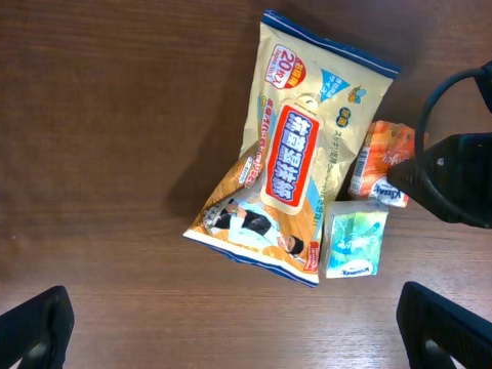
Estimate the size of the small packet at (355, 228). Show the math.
Real size ≈ 7.4 cm
Endpoints: (351, 276), (358, 200)
Apparent size = √((358 − 351)² + (276 − 200)²) = 76 px
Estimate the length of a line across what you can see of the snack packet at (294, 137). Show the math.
Real size ≈ 21.7 cm
Endpoints: (247, 263), (331, 41)
Apparent size = √((331 − 247)² + (263 − 41)²) = 237 px
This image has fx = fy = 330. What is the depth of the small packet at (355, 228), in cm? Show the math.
Distance from the camera = focal length × real size ÷ apparent size = 330 × 7.4 ÷ 76 = 32.1 cm
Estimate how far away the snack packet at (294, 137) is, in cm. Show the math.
Distance from the camera = focal length × real size ÷ apparent size = 330 × 21.7 ÷ 237 = 30.2 cm
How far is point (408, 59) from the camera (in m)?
0.334
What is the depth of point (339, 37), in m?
0.326
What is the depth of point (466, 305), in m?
0.365
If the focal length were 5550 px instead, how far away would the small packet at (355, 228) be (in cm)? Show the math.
Distance from the camera = focal length × real size ÷ apparent size = 5550 × 7.4 ÷ 76 = 540.4 cm
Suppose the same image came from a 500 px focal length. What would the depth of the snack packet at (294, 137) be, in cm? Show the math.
Distance from the camera = focal length × real size ÷ apparent size = 500 × 21.7 ÷ 237 = 45.8 cm
